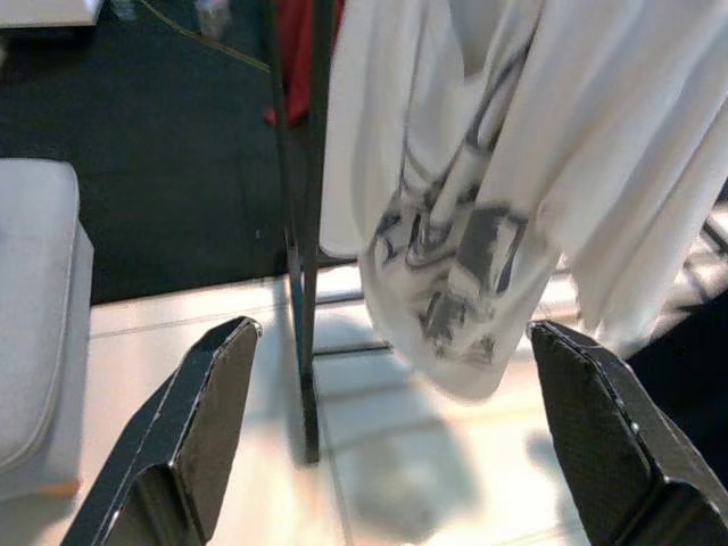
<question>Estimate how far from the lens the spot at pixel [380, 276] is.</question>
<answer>Approximately 0.63 m.</answer>
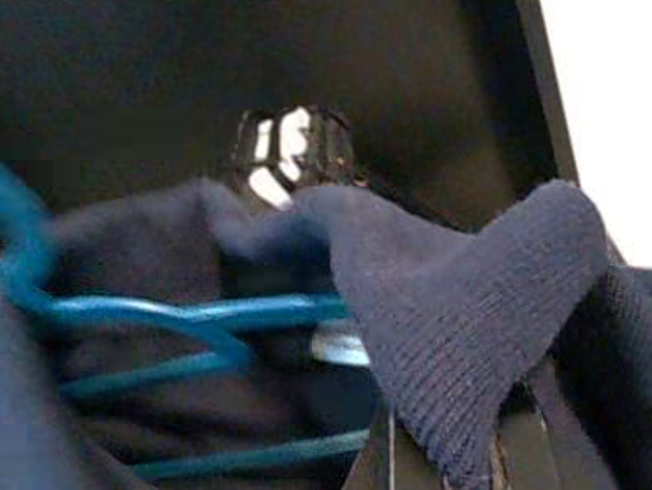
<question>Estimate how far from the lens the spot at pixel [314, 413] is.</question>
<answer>Approximately 0.12 m.</answer>
